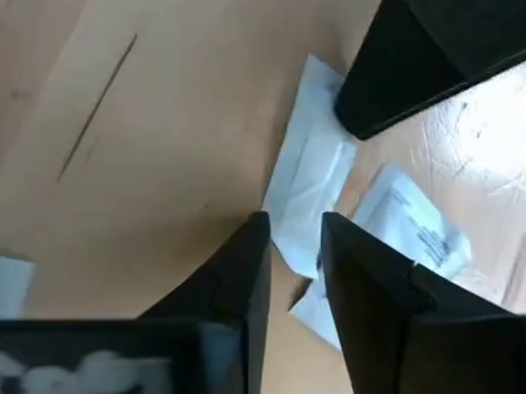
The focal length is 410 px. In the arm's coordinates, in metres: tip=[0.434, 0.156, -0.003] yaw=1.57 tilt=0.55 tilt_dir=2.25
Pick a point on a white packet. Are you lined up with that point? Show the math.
White packet: pixel (316, 154)
Where the gripper would land: (297, 231)
Gap right in the picture ≈ 0.005 m
Gap up in the picture ≈ 0.022 m
Picture right, in the arm's axes = (cos(yaw), sin(yaw)) = (cos(1.57), sin(1.57)) = (0.001, 1.000)
Picture up, in the arm's axes = (-sin(yaw), cos(yaw)) = (-1.000, 0.001)
Move = gap right × picture right + gap up × picture up = 0.005 × (0.001, 1.000) + 0.022 × (-1.000, 0.001) = (-0.022, 0.005) m
New position = tip + move = (0.434, 0.156) + (-0.022, 0.005) = (0.412, 0.161) m
Length of the move = √((-0.022)² + 0.005²) = 0.023 m
Lined up (within 0.02 m)? 0.023 ≥ 0.02, so no
